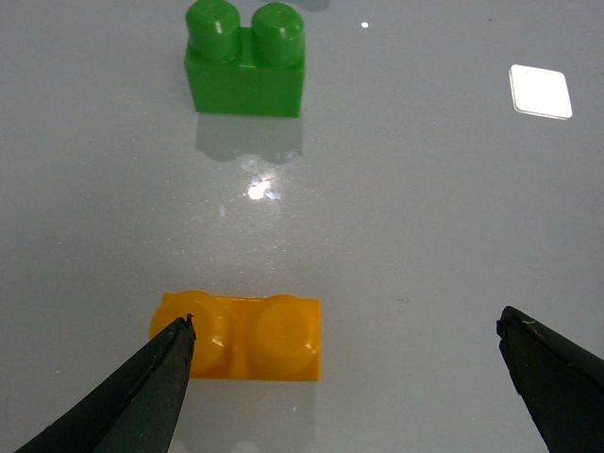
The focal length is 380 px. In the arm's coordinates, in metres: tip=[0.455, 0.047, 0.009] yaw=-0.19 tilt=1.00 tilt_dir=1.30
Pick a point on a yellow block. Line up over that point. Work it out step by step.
Yellow block: pixel (241, 336)
Spot straight below the gripper: (315, 335)
Gap right in the image ~ -0.025 m
Gap up in the image ~ 0.000 m
Image right, in the arm's axes = (cos(yaw), sin(yaw)) = (cos(-0.19), sin(-0.19)) = (0.982, -0.189)
Image up, in the arm's axes = (-sin(yaw), cos(yaw)) = (0.189, 0.982)
Move = gap right * image right + gap up * image up = -0.025 * (0.982, -0.189) + 0.000 * (0.189, 0.982) = (-0.025, 0.005) m
Goal = tip + move = (0.455, 0.047) + (-0.025, 0.005) = (0.430, 0.052) m
Length of the move = sqrt((-0.025)**2 + 0.005**2) = 0.025 m
Lined up to begin with (within 0.02 m)? 0.025 >= 0.02, so no
